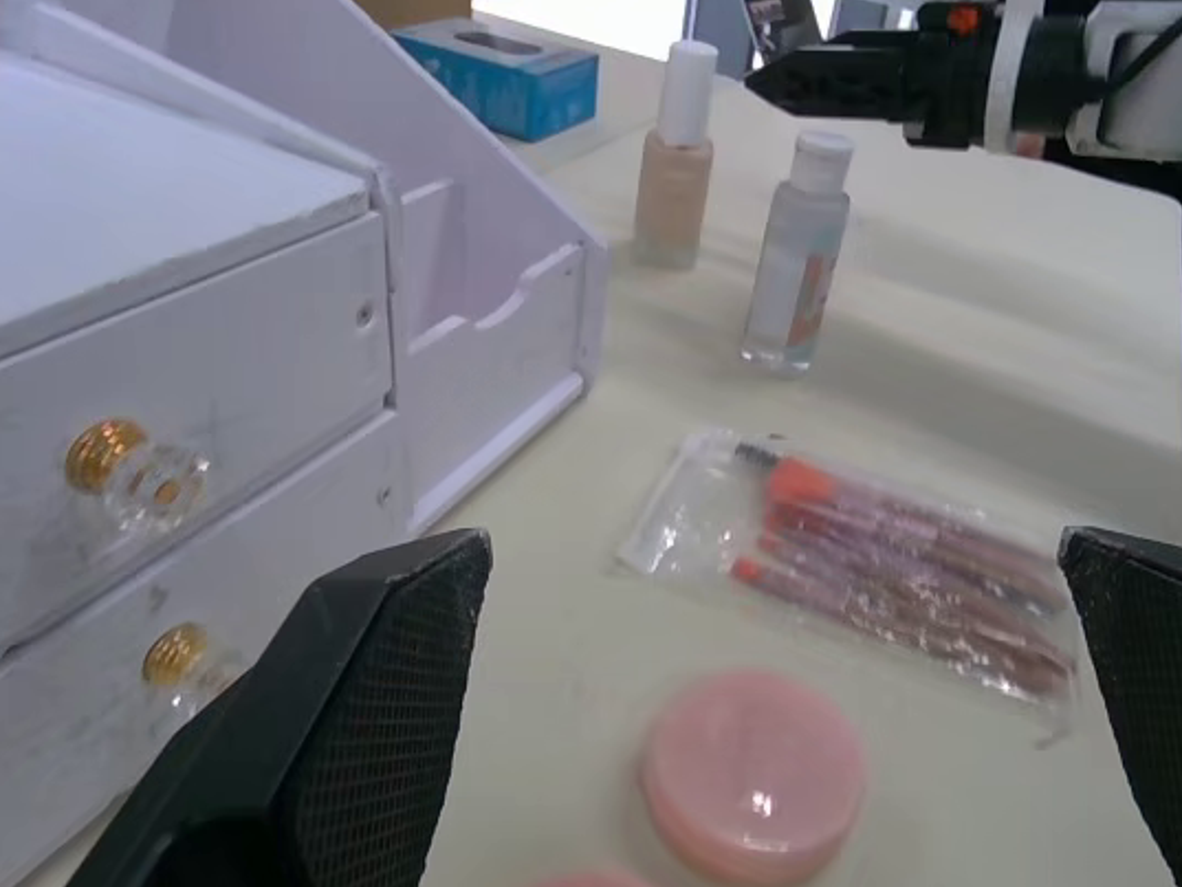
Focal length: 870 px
Input: Tell me how wide the flat pink makeup sponges is. Round it.
Output: roughly 5 cm
